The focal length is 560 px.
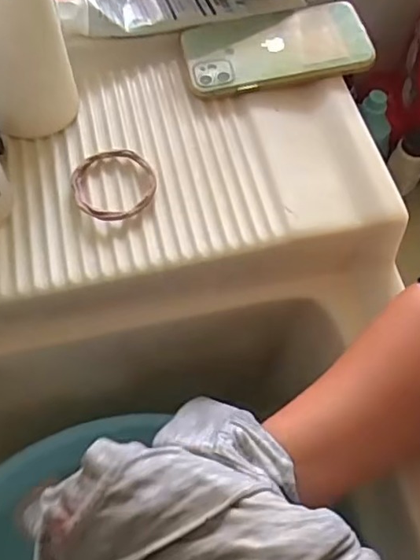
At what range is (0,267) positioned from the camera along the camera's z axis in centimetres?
36.8

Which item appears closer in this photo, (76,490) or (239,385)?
(76,490)

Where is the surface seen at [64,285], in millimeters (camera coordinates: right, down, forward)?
(-92, 3, 364)

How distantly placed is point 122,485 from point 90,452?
0.03 m

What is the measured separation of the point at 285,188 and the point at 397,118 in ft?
3.75

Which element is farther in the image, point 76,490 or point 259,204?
point 259,204

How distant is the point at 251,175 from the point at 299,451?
19.4cm

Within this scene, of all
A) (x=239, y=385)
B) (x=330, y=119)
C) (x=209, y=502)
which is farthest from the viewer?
(x=239, y=385)

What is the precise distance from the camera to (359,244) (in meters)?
0.39

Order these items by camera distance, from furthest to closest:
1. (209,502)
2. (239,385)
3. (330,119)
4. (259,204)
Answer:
(239,385) → (330,119) → (259,204) → (209,502)

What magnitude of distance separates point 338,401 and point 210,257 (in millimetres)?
125

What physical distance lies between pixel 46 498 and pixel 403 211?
0.938 feet

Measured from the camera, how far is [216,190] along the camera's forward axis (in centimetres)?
39.7

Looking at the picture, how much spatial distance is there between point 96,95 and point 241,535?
0.33 m

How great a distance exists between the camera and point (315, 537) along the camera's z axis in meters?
0.27

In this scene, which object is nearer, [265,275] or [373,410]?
[373,410]

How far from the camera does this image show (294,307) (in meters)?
0.43

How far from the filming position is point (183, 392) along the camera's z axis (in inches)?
20.49

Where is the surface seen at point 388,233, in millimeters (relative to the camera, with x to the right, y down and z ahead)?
(126, -33, 385)

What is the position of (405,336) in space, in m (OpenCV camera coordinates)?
(0.115, 0.033, 0.322)

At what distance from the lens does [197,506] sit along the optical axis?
29.1 cm

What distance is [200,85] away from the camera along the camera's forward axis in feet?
1.42

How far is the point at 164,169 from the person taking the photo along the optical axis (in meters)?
0.40
